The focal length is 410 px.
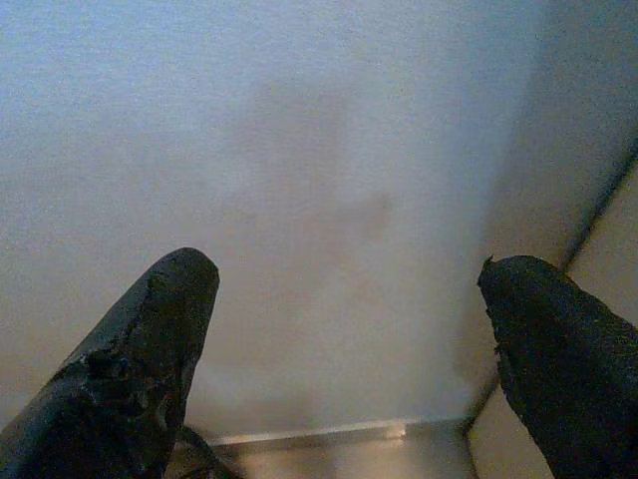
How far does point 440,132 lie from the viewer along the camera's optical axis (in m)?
0.262

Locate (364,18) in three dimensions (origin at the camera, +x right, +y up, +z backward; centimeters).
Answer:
(2.3, 11.0, -20.5)

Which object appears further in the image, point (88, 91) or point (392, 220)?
point (392, 220)

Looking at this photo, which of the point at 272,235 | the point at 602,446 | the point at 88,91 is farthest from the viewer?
the point at 272,235

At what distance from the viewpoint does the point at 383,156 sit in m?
0.272

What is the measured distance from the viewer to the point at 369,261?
0.353m

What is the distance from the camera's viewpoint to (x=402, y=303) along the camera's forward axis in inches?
16.05

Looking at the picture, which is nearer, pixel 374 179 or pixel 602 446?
pixel 602 446

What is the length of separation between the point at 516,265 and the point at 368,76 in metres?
0.171

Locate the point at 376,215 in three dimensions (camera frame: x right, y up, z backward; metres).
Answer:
(0.044, 0.015, -0.312)

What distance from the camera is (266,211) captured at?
0.295 m

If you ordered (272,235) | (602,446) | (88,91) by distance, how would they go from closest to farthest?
(602,446)
(88,91)
(272,235)

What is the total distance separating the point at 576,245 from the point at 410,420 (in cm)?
50.1

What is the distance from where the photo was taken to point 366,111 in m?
0.245

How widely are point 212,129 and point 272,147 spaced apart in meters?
0.038

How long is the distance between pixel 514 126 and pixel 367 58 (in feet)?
0.374

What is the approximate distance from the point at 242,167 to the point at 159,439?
213 mm

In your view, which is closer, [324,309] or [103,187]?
[103,187]

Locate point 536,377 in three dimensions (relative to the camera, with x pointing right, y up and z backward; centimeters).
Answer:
(4.3, -2.8, -7.9)

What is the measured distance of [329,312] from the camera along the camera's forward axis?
1.331 feet

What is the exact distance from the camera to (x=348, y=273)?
36.2 centimetres

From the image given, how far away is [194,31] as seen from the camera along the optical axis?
0.201 meters
